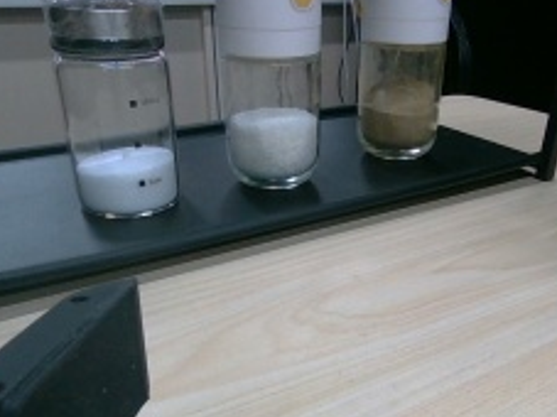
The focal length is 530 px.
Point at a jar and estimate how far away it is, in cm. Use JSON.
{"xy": [106, 35], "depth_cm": 25.1}
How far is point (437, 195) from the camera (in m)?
0.366
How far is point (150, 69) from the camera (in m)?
0.271
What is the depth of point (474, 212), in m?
0.341
